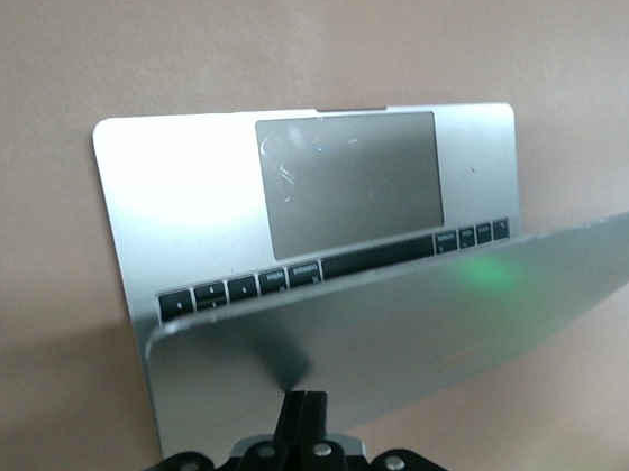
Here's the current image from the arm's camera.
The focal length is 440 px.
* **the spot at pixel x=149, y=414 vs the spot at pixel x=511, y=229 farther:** The spot at pixel x=511, y=229.
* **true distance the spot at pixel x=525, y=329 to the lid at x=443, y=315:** 13.8 cm.
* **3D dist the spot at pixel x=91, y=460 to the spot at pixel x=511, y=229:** 33.6 cm.
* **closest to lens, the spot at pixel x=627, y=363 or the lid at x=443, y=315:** The lid at x=443, y=315.
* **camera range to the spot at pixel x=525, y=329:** 32.5 cm.
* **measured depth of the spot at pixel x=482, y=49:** 34.2 cm.
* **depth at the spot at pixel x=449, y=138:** 32.4 cm.
